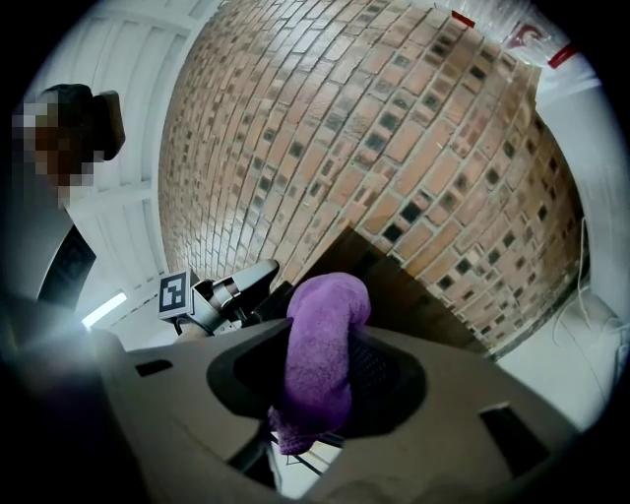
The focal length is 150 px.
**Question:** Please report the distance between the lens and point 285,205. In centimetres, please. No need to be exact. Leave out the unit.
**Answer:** 47

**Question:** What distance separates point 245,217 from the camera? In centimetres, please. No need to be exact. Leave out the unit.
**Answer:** 56

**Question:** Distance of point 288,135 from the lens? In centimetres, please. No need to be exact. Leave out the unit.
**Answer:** 38

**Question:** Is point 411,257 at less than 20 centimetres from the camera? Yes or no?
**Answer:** No.

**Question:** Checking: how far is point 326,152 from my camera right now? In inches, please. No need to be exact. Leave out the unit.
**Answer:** 14

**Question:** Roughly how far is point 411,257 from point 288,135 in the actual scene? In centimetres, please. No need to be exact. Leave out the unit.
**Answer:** 52

